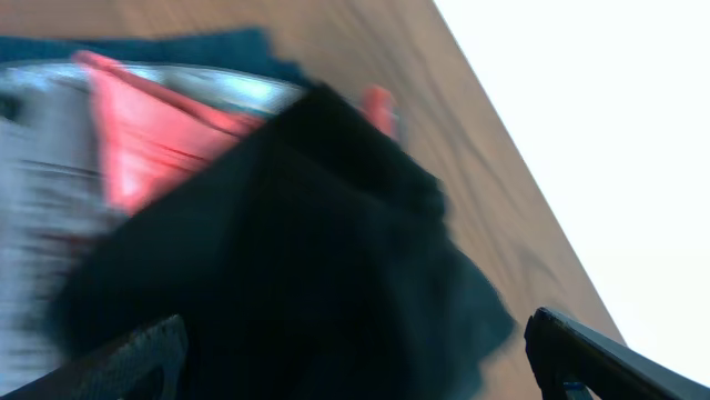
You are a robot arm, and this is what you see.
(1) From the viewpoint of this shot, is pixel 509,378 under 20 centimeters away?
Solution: No
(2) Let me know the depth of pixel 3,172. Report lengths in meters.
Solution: 0.231
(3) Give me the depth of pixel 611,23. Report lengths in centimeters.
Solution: 35.3
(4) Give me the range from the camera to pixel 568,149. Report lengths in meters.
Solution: 0.447
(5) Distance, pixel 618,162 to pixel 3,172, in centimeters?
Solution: 56.2
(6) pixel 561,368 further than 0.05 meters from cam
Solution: Yes
